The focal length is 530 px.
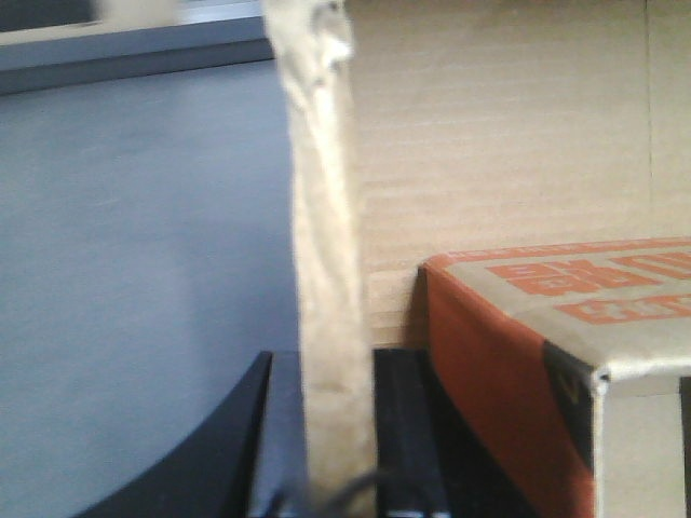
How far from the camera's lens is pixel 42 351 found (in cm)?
48.0

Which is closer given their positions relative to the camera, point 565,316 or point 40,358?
point 565,316

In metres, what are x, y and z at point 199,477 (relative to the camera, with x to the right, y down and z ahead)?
(-0.017, 0.031, 0.069)

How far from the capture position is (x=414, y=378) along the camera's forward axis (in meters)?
0.094

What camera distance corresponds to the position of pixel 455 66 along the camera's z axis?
0.248m

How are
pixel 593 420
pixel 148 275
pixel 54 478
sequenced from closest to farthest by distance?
pixel 593 420, pixel 54 478, pixel 148 275

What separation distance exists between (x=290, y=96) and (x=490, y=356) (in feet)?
0.322

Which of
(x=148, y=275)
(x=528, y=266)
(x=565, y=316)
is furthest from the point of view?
(x=148, y=275)

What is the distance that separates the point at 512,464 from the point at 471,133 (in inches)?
6.12

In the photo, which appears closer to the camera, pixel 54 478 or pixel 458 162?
pixel 458 162

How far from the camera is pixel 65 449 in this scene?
435 mm

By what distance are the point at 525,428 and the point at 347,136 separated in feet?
0.295

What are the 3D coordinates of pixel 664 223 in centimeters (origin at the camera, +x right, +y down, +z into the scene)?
(16.2, -0.6, 26.4)

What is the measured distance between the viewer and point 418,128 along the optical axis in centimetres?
24.8

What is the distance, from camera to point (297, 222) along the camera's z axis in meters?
0.075

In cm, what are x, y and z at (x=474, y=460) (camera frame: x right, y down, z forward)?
(2.0, 3.2, 7.6)

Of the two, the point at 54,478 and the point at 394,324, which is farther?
the point at 54,478

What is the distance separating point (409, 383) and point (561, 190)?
19.7 cm

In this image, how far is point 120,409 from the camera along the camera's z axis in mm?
459

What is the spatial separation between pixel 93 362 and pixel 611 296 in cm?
45.0

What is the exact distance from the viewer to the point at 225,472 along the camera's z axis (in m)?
0.069

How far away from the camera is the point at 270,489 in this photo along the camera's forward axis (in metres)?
0.079

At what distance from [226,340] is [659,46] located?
1.338 ft
